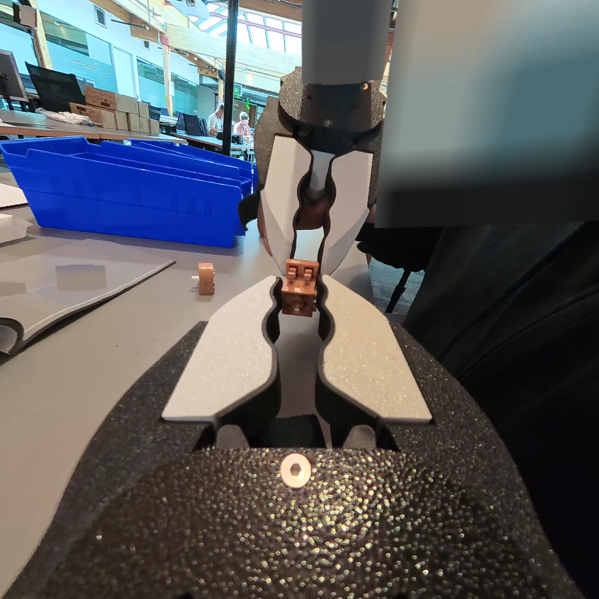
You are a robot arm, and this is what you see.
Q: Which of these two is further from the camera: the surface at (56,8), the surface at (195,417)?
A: surface at (56,8)
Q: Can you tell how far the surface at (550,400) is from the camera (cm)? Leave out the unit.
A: 14.4
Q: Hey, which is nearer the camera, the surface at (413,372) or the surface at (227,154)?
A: surface at (413,372)
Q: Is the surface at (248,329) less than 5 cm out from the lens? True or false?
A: false
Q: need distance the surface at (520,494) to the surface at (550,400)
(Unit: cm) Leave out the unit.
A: 13.9
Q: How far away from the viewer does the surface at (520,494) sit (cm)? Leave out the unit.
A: 4.9
